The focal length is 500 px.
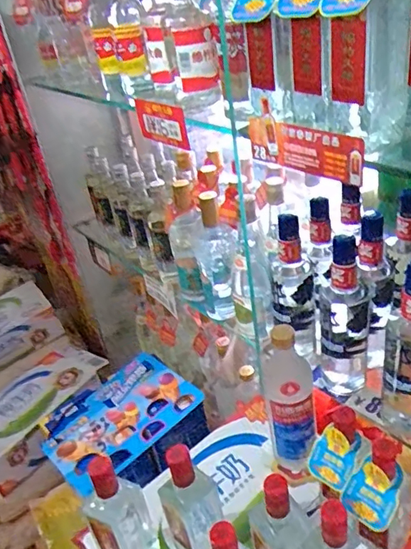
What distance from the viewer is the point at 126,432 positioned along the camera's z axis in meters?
1.04

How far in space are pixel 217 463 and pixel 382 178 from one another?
0.52m

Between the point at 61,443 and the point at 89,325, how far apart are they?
1.638ft

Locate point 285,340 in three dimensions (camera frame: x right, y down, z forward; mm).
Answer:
(102, 83, 637)

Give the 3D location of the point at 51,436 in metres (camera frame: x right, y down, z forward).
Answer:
(-0.310, 0.325, 1.063)

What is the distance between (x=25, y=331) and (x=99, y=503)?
92.8 cm

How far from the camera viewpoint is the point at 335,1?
47.7 centimetres

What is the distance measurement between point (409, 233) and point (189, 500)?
485 mm

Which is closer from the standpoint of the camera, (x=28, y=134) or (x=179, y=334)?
(x=28, y=134)

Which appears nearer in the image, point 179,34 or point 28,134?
point 179,34

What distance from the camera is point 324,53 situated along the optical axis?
52.6 cm

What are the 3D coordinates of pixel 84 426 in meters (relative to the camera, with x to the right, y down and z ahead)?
(-0.245, 0.310, 1.072)

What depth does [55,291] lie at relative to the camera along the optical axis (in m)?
1.49

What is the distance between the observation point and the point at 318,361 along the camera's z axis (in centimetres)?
82.0

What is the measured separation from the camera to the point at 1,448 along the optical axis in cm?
121.2

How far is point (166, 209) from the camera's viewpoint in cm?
98.6

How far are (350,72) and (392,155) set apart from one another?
0.365 ft

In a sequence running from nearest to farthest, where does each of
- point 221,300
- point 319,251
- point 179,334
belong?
point 319,251, point 221,300, point 179,334

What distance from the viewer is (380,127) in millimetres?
535

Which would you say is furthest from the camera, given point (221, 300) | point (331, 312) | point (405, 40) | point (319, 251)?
point (221, 300)

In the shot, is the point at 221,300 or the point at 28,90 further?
the point at 28,90

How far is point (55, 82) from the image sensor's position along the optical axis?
111.8 cm

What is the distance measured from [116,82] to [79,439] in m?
0.70
